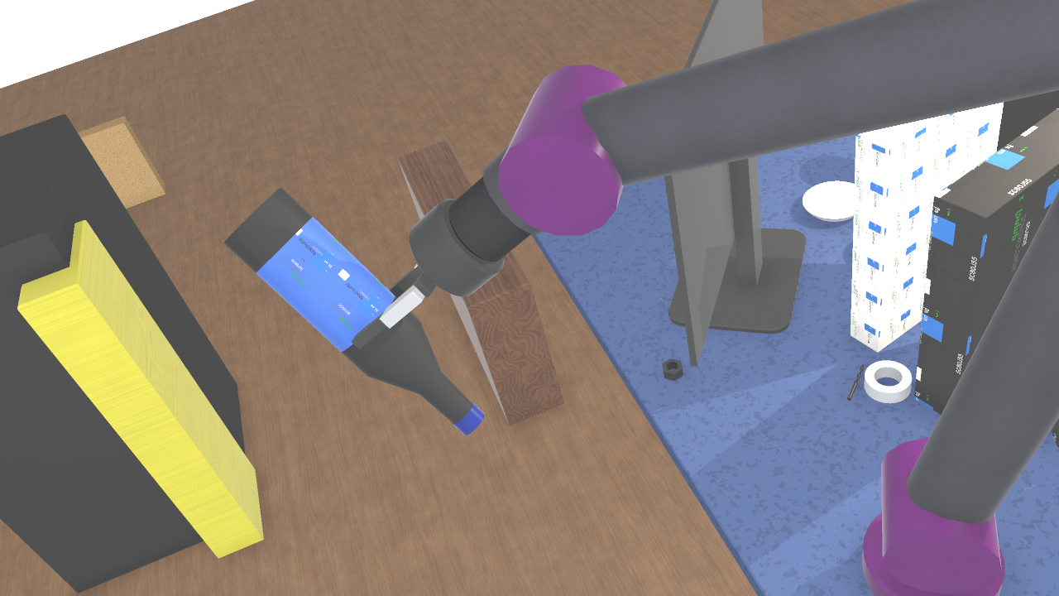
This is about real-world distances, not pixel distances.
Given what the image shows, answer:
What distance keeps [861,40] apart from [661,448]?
5.099 ft

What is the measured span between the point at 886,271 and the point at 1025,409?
1.321 feet

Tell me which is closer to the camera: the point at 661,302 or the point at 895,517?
the point at 895,517

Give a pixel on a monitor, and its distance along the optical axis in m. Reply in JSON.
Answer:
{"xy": [727, 215], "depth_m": 1.175}

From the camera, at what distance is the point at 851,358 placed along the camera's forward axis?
1.16 m

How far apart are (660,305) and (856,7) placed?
2553 millimetres

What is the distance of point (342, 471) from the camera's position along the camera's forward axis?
219.4cm

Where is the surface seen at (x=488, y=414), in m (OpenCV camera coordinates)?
(-0.103, 0.291, 2.230)

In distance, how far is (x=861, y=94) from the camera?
576 millimetres

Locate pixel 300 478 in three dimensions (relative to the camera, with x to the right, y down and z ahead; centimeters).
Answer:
(-56.7, 44.6, 220.8)

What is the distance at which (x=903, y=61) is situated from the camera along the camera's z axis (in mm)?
554

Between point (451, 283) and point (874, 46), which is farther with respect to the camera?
point (451, 283)

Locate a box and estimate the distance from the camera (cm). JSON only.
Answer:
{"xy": [904, 212], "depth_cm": 102.7}

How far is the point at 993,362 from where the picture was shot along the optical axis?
26.99 inches

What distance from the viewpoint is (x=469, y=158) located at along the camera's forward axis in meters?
3.16

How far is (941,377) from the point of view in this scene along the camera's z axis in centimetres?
102.5

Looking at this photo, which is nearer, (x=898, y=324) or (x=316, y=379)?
(x=898, y=324)

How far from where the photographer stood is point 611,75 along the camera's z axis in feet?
2.46

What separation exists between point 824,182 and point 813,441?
0.50m
